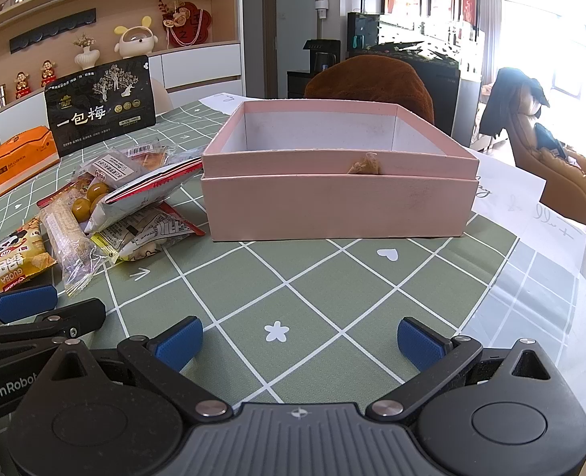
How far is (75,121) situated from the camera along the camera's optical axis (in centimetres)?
45.9

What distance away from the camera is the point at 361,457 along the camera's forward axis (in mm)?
41

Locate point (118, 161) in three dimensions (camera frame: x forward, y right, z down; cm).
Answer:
(28.2, -19.2, -8.6)

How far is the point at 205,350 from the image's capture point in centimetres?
14.5

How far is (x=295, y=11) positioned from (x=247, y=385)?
3236 mm

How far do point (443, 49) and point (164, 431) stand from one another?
7.455ft

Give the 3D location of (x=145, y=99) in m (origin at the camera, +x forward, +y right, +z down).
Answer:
(0.524, -0.310, -0.294)

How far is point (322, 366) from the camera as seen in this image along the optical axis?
13.8 centimetres

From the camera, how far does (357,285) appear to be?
0.183 m

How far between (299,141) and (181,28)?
1.512 m

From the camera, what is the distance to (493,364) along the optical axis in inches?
2.85

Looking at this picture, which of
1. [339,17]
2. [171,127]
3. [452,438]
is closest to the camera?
[452,438]

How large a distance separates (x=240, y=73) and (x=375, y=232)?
58.76 inches

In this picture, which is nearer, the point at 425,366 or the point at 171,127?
the point at 425,366

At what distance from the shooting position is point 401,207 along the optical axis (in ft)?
0.672

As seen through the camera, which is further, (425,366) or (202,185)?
(202,185)

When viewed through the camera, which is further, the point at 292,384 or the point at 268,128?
the point at 268,128

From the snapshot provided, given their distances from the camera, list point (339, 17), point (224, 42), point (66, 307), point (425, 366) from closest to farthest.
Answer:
1. point (425, 366)
2. point (66, 307)
3. point (224, 42)
4. point (339, 17)

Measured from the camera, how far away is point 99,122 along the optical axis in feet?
1.604

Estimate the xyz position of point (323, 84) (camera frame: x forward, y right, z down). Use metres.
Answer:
(1.053, 0.117, -0.601)

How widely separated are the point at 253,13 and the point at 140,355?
358.4cm

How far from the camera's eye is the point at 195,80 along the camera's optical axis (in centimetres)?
126.9

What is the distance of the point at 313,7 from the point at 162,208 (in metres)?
2.890
